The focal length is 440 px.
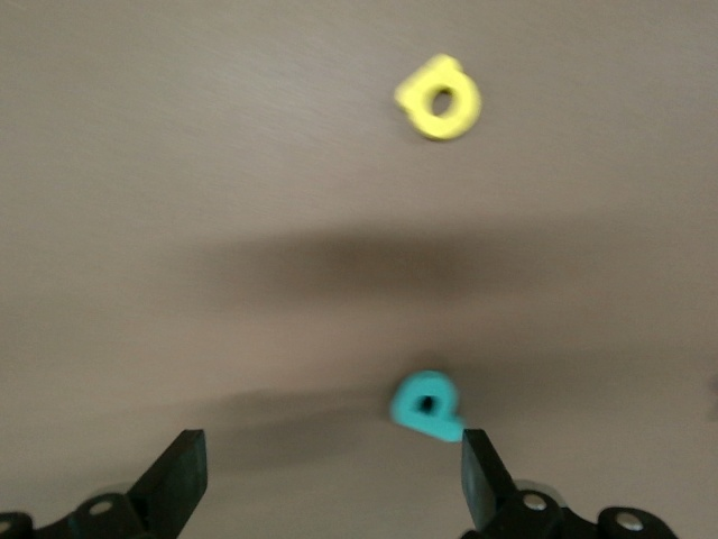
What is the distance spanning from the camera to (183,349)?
186 millimetres

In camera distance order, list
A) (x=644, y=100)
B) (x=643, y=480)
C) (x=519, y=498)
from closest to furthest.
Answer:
1. (x=519, y=498)
2. (x=644, y=100)
3. (x=643, y=480)

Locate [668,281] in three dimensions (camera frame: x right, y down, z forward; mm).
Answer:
(131, 3, 184)

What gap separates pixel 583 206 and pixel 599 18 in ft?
0.229

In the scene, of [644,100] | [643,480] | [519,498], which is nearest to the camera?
[519,498]

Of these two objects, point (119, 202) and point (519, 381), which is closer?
point (119, 202)

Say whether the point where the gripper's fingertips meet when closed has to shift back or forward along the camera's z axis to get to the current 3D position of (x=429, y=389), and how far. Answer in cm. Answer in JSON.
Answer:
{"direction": "forward", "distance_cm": 2.2}

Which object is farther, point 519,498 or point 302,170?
point 302,170

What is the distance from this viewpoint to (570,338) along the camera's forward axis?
0.189m

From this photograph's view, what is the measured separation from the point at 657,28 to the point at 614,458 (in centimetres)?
18.3

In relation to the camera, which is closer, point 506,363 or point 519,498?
point 519,498

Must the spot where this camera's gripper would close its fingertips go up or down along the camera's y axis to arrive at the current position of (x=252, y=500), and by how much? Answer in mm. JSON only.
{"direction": "down", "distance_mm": 43}

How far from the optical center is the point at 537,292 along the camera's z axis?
0.184m

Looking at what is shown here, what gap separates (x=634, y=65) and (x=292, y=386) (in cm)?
18.9

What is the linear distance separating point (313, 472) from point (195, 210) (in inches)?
5.01

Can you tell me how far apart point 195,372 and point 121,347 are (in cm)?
3.3

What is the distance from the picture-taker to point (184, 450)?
0.132m

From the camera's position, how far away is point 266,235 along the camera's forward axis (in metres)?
0.176

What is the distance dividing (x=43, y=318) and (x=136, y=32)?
121 mm

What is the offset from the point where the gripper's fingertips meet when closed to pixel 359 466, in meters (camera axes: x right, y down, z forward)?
(0.009, 0.026, 0.035)

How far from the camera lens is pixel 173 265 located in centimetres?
17.8

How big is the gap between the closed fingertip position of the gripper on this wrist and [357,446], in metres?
0.037

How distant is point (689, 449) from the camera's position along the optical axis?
0.662ft

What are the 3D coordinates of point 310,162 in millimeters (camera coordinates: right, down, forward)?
(-21, -44, 171)

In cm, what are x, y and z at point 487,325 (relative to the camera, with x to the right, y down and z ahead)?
(5.4, 2.2, 18.6)

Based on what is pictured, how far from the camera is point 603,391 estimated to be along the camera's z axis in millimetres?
194

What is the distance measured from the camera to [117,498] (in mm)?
108
